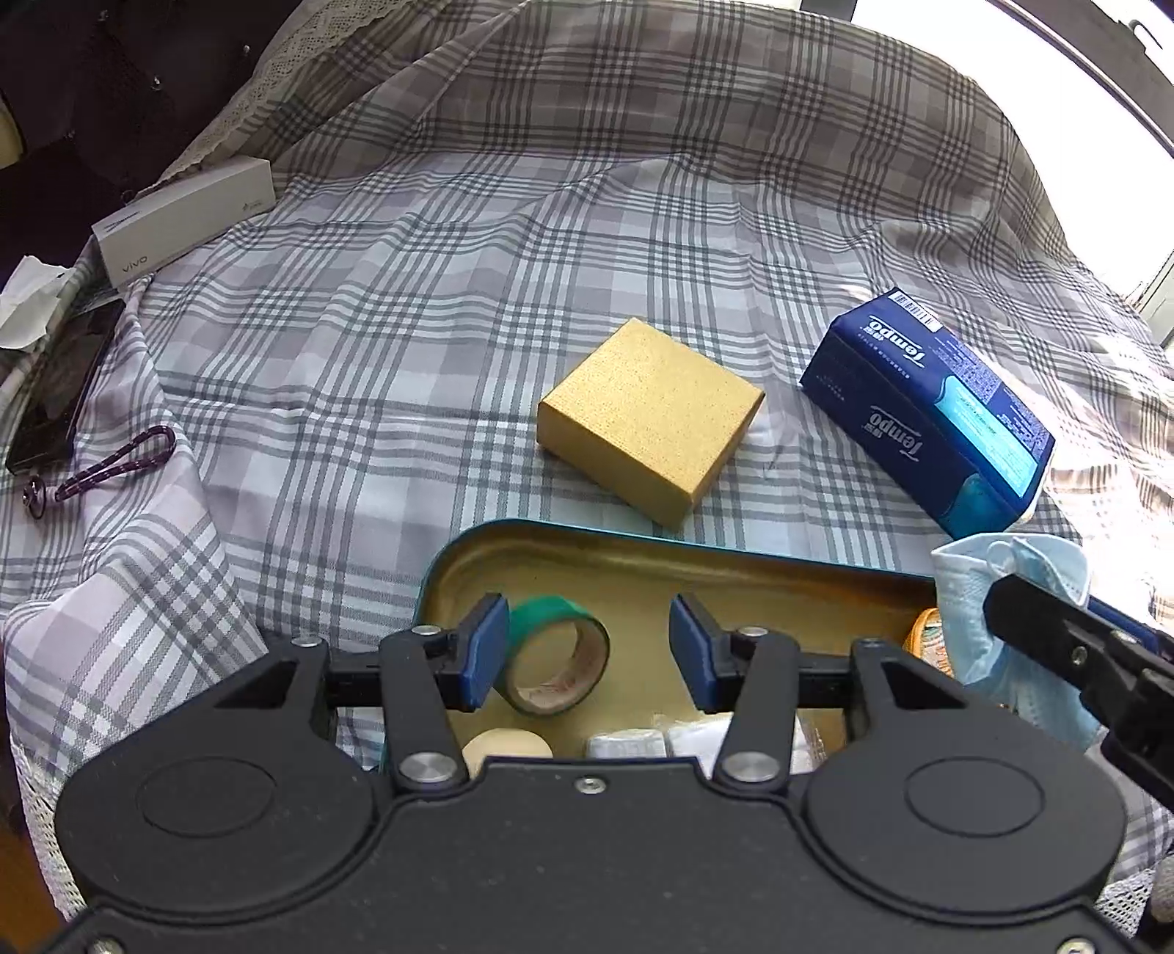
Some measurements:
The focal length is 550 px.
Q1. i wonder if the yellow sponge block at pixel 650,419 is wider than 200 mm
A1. no

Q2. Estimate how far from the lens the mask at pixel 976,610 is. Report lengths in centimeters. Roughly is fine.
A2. Looks like 12 cm.

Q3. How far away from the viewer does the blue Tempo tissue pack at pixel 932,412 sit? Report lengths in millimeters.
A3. I'd say 257 mm.

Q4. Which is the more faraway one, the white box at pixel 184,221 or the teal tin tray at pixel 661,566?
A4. The white box is the farther one.

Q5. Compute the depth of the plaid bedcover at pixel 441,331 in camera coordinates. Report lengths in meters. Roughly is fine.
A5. The camera is 0.32 m from the plaid bedcover at pixel 441,331.

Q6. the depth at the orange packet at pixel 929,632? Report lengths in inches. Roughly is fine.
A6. Estimated at 8 in.

